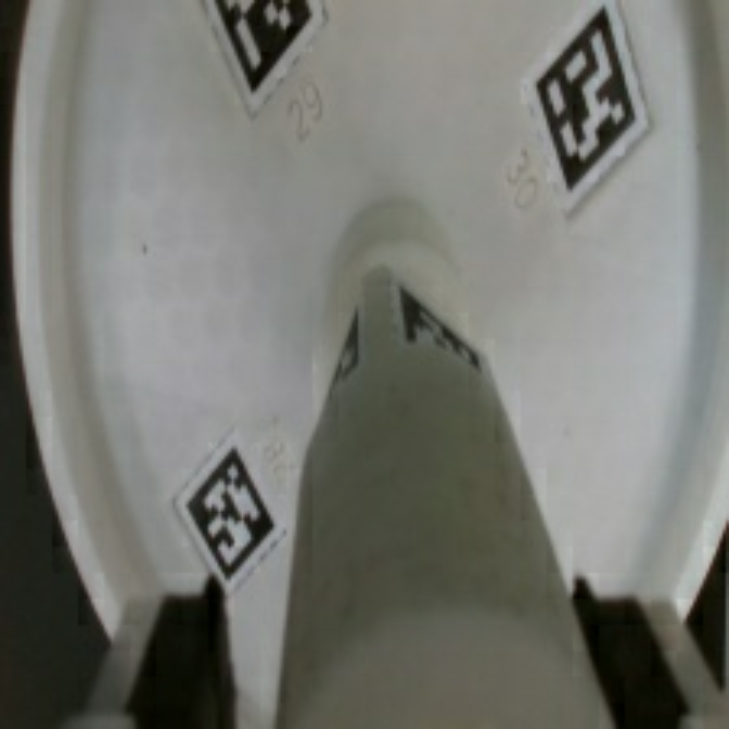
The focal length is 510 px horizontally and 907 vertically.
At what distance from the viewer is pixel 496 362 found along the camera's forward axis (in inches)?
6.10

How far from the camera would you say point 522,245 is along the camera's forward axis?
14.8cm

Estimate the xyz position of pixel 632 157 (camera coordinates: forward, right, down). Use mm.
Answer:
(143, 73, -31)

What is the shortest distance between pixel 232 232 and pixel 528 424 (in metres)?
0.10

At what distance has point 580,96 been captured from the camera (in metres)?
0.14

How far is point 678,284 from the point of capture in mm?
149

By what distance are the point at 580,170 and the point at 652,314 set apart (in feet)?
0.11

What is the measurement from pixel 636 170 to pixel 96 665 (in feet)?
0.65

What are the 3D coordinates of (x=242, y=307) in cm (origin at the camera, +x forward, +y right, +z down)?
(15.2, -3.8, -0.8)

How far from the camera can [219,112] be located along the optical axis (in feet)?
0.46

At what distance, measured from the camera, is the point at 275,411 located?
0.16 meters

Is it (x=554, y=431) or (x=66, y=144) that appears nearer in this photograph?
(x=66, y=144)

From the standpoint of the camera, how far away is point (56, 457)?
14.6cm

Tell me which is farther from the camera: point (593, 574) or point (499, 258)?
point (593, 574)

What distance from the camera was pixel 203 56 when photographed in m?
0.14

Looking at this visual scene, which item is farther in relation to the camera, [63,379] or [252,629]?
[252,629]

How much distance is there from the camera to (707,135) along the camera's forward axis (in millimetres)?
140

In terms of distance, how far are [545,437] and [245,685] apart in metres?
0.11

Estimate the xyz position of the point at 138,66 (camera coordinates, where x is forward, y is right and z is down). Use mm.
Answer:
(138, -62, -44)

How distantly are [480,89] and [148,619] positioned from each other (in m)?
0.11

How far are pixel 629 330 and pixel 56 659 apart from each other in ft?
0.65
